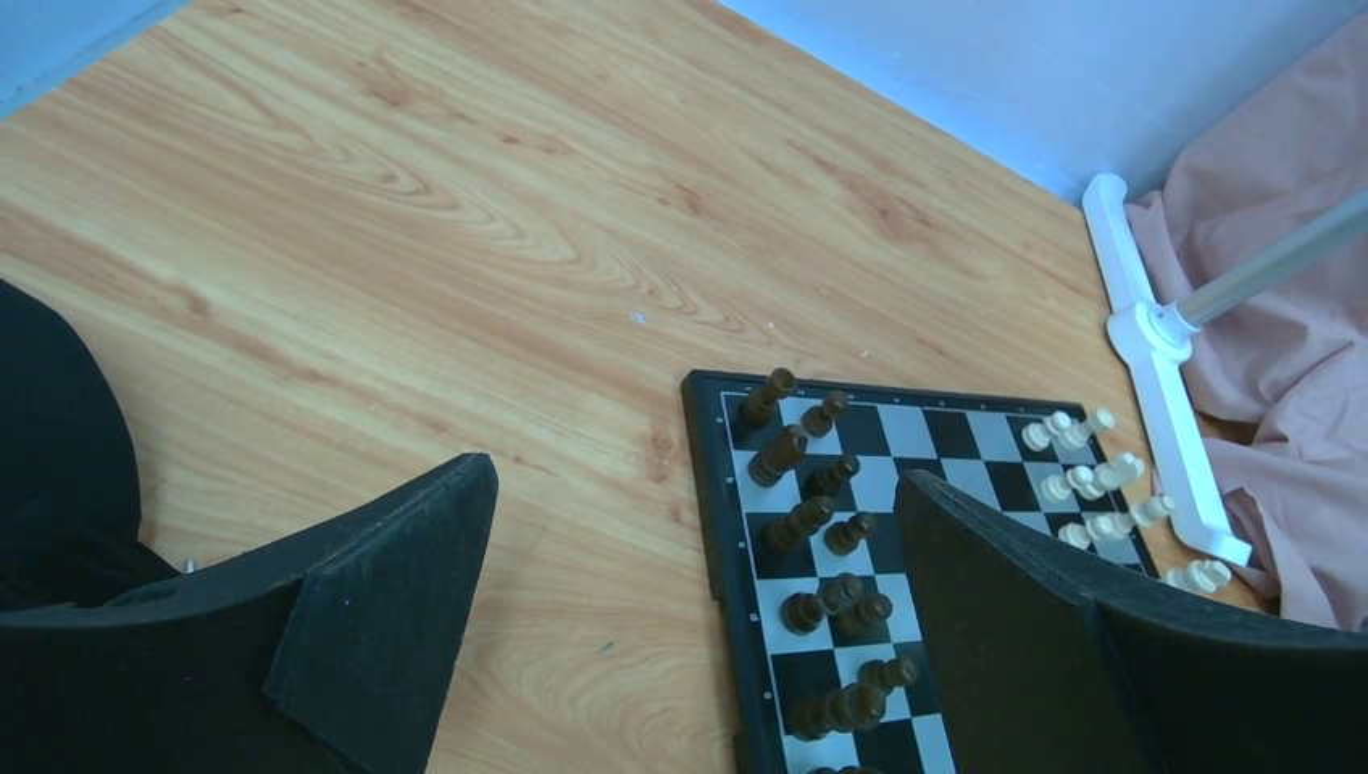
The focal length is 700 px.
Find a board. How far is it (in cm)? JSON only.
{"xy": [947, 434], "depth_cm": 39.7}
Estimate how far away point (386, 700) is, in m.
0.100
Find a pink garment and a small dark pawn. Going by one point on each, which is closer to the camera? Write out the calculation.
Pink garment: at (1275, 165), depth ≈ 52.8 cm
Small dark pawn: at (842, 539), depth ≈ 32.3 cm
Compare the depths: 32.3 < 52.8
Closer: small dark pawn
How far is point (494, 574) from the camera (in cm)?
28.2
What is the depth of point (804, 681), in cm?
29.0
